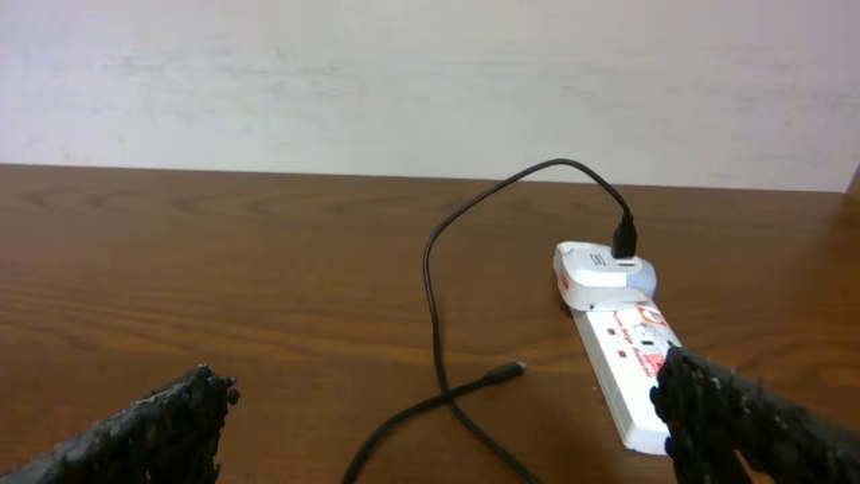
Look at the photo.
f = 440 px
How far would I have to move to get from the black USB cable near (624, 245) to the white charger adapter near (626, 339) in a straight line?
It comes to 76 millimeters.
